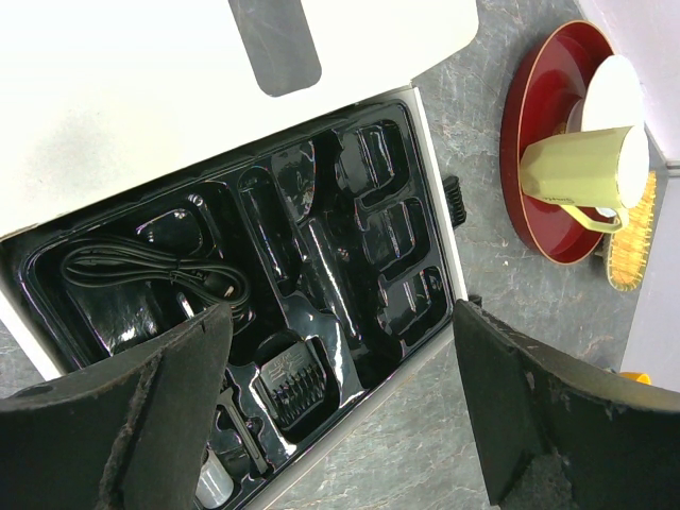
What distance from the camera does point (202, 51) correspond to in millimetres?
204

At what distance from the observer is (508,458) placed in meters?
0.097

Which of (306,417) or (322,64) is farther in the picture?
(306,417)

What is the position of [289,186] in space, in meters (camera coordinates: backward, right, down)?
(-0.264, -0.036, -0.044)

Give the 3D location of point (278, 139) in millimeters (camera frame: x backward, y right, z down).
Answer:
(-251, -40, -70)

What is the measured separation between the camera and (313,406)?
0.946 ft

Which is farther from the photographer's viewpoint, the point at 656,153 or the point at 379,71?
the point at 656,153

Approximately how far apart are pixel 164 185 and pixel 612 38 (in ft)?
2.243

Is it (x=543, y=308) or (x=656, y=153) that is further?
(x=656, y=153)

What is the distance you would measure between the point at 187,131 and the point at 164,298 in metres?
0.100

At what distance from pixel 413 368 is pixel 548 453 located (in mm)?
268

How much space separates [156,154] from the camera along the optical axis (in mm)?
197

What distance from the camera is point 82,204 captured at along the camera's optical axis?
0.595 feet

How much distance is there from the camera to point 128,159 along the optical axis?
0.624 ft

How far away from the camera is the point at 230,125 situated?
0.711 feet

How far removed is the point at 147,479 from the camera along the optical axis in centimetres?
8.4

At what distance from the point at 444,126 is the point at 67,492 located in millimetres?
405

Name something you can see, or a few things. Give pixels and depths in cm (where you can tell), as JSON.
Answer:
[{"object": "black cord", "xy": [149, 271]}, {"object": "tray", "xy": [372, 228], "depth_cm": 31.0}, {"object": "comb guard", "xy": [292, 388], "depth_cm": 27.7}]
